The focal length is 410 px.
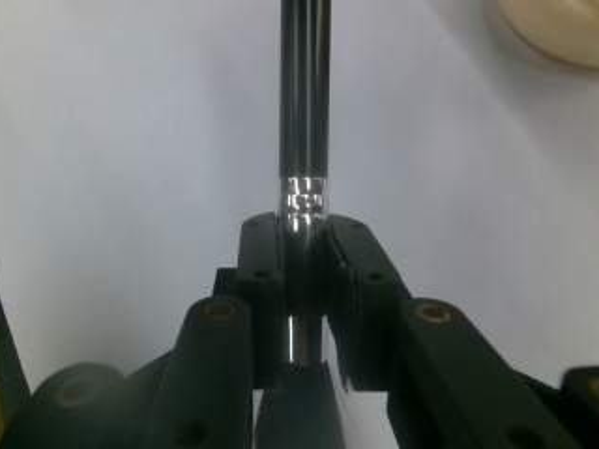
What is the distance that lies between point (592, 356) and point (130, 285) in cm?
20.1

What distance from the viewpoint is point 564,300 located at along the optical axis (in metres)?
0.181

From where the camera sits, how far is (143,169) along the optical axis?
19.2cm

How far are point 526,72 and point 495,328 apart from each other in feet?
0.390

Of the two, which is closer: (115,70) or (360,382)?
(360,382)

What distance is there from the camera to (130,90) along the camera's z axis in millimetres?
199

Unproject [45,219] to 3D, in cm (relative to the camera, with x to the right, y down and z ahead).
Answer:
(-12.3, -0.2, 18.7)

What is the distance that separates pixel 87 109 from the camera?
0.197m

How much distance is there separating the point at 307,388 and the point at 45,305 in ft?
0.498

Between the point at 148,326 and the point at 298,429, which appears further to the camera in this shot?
the point at 148,326

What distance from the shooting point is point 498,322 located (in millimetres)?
180

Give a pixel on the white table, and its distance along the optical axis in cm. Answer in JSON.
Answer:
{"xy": [102, 139], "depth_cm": 19.5}

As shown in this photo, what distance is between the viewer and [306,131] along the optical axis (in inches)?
3.22

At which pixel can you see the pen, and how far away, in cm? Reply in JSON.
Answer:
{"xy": [306, 122], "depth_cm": 8.1}

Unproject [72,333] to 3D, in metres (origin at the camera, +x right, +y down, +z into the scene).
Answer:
(-0.105, 0.051, 0.179)

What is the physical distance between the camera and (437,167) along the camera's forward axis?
0.191 meters

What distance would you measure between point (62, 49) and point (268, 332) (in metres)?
0.210

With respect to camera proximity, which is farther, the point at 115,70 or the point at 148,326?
the point at 115,70

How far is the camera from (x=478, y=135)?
7.60 inches
